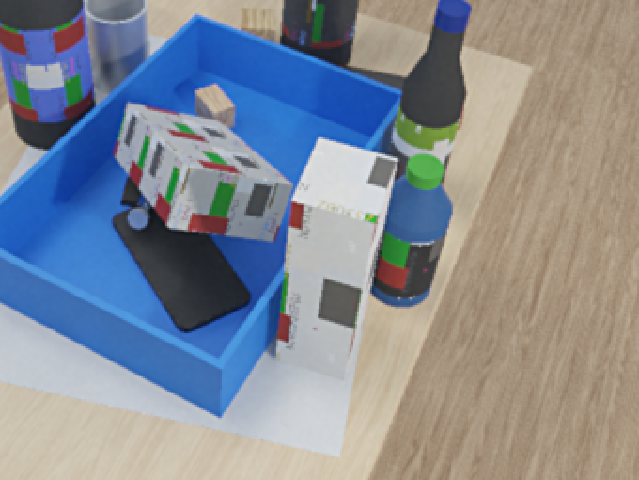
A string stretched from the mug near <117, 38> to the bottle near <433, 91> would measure 35.1 cm.
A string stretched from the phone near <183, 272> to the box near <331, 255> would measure 21.2 cm.
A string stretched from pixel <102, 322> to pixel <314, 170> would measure 22.5 cm.
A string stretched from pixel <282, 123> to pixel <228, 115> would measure 6.4 cm.
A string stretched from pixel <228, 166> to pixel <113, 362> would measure 19.5 cm.
